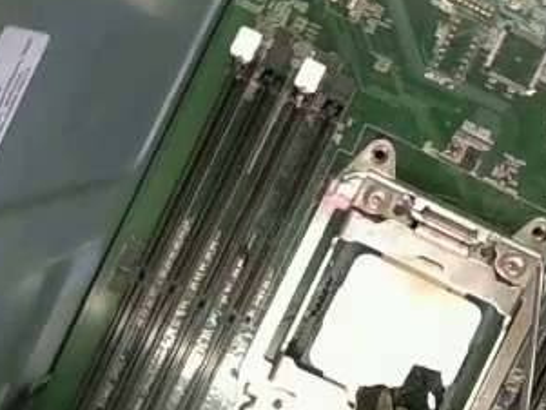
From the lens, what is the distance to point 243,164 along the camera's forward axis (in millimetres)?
225

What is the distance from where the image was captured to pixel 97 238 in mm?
223

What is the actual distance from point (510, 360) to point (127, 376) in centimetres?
12.0

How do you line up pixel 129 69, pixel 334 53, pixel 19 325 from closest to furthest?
pixel 129 69 < pixel 19 325 < pixel 334 53

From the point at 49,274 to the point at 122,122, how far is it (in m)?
0.05

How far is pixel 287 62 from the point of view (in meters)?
0.21

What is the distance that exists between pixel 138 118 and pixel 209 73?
0.113 ft

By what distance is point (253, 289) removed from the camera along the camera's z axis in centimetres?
23.0

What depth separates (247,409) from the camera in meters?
0.24

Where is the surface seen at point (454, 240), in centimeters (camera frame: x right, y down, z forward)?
(5.6, 1.1, 21.9)

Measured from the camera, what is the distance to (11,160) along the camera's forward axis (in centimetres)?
13.7

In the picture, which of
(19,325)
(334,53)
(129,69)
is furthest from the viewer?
(334,53)

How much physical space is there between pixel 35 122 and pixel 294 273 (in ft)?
0.36

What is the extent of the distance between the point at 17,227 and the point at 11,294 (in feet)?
0.10

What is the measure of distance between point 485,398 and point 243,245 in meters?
0.09

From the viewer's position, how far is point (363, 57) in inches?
8.70

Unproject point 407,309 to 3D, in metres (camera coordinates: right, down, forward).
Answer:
(0.041, 0.032, 0.220)

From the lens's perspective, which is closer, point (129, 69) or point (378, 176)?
point (129, 69)

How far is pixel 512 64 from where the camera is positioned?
217mm

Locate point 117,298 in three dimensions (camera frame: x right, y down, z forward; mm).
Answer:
(-48, 29, 236)

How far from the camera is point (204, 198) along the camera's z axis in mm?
228

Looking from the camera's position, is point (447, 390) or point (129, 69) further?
point (447, 390)
